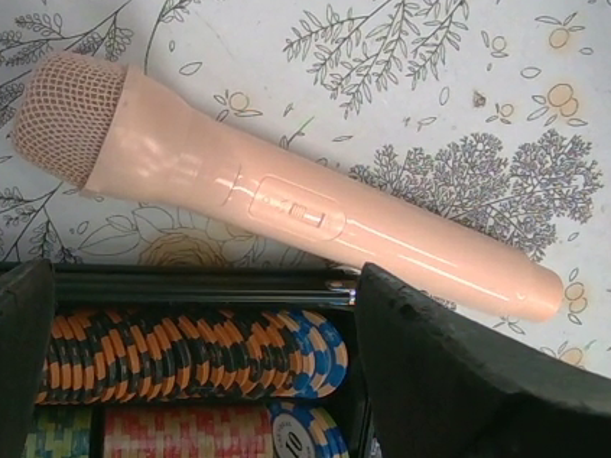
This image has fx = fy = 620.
distant one of point (445, 320), point (293, 338)	point (293, 338)
point (67, 229) or point (18, 372) farther away	point (67, 229)
point (337, 156) camera distance	265 millimetres
distance between point (67, 229) and point (130, 253)	28 millimetres
spatial distance point (293, 338) to point (18, 372)	143 millimetres
